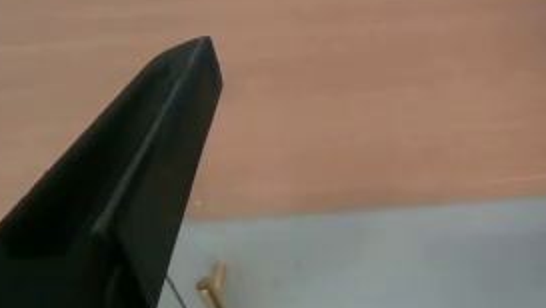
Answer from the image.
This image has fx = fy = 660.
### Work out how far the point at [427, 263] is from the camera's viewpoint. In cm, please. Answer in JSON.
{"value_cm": 44.2}

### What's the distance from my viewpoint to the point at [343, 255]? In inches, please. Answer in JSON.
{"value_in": 16.9}

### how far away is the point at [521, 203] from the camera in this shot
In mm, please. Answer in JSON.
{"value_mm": 369}

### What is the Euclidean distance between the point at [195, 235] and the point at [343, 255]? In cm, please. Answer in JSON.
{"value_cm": 9.4}

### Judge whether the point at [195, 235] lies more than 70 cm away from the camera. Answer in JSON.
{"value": false}

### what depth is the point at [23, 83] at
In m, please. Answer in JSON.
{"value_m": 0.504}

